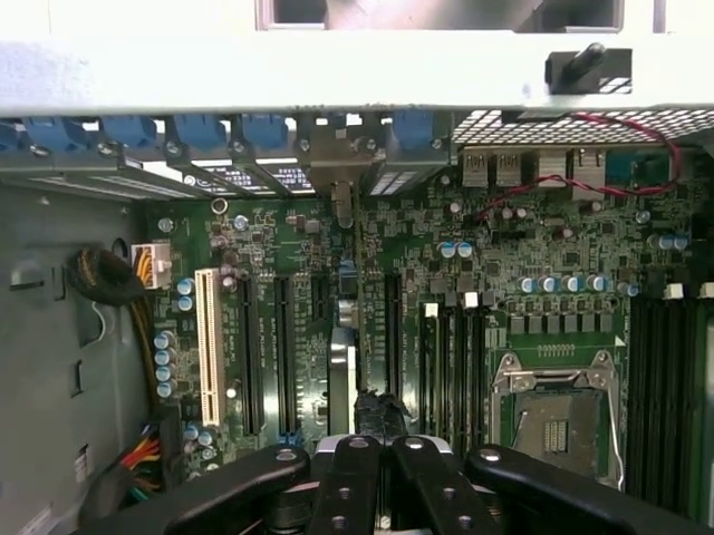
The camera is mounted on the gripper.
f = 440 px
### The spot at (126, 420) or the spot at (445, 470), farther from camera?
The spot at (126, 420)

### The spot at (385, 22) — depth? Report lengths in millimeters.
Roughly 253 mm

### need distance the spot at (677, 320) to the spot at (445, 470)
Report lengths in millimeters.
Roughly 232 mm

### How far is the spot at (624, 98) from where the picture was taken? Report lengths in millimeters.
Roughly 97 mm

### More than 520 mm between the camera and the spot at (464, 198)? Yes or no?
No

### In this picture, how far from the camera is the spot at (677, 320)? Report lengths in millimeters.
Roughly 252 mm

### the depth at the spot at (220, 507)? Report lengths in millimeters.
Roughly 83 mm

